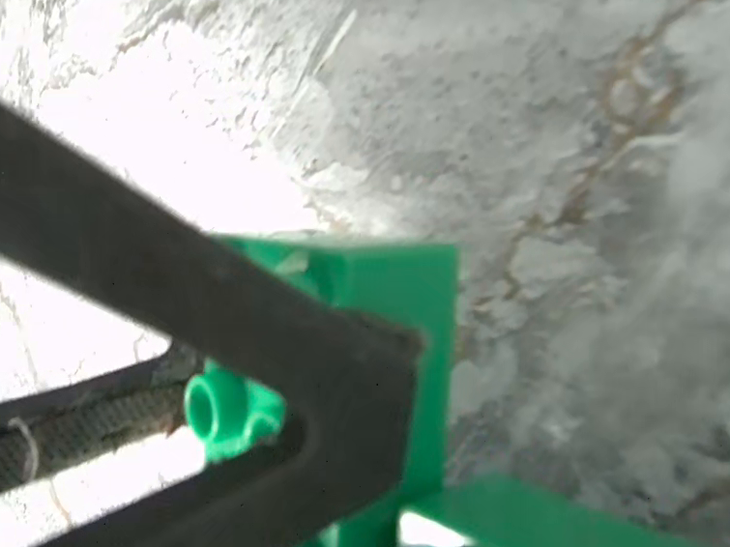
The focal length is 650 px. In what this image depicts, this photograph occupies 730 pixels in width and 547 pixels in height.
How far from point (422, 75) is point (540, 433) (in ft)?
0.193

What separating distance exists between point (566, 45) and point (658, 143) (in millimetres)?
19

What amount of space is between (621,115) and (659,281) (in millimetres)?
22

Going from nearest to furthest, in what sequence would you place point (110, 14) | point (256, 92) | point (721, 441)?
point (721, 441) → point (256, 92) → point (110, 14)

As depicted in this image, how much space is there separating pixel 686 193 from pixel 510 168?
2.3cm

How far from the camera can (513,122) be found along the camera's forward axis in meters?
0.113

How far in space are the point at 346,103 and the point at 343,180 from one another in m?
0.014

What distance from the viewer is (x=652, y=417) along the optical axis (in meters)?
0.103

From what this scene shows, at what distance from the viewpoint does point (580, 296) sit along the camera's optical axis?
0.108 metres

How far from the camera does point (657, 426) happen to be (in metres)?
0.103

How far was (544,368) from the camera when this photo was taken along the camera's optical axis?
11.1cm

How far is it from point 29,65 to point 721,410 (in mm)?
226

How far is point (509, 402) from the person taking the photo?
115 mm

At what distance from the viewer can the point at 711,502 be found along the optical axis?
100 mm

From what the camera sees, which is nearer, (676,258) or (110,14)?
(676,258)

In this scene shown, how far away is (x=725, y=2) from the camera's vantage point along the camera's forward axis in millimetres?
97

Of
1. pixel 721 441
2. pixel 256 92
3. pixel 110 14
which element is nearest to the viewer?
pixel 721 441

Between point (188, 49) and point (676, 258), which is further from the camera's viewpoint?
point (188, 49)

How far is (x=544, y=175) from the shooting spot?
110 millimetres

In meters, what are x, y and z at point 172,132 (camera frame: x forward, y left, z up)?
(0.167, 0.051, 0.035)

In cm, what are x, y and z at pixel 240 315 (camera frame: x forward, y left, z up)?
(6.9, 1.4, -0.4)

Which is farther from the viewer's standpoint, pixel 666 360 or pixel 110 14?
pixel 110 14

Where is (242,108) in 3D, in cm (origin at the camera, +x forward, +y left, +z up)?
(15.0, 2.9, 3.6)
